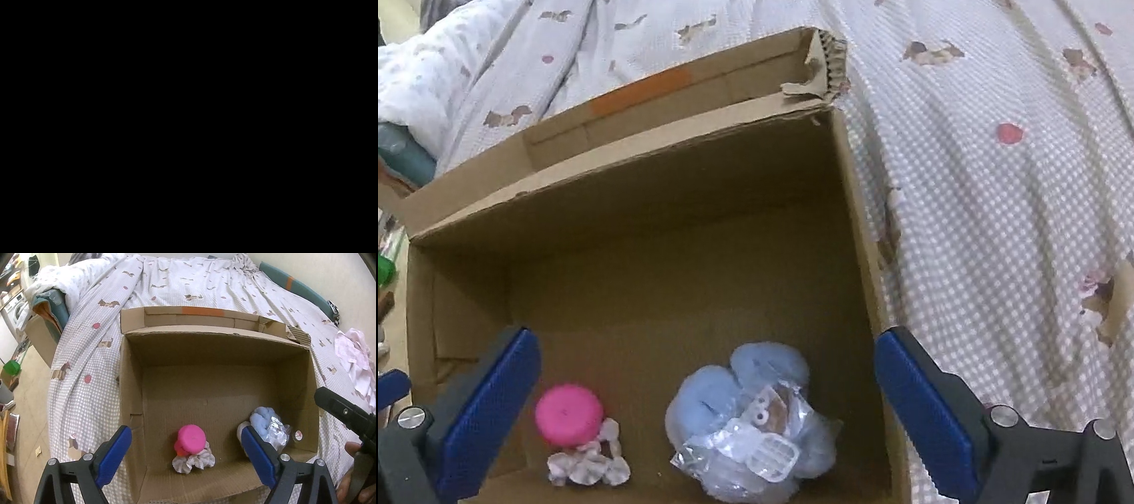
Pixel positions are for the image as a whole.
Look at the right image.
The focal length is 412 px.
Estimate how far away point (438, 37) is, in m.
0.63
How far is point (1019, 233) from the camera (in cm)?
21.0
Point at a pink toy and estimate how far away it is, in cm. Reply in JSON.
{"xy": [568, 413], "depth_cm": 23.8}
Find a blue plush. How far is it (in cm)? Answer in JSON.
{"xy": [767, 369], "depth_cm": 20.4}
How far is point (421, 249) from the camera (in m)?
0.24
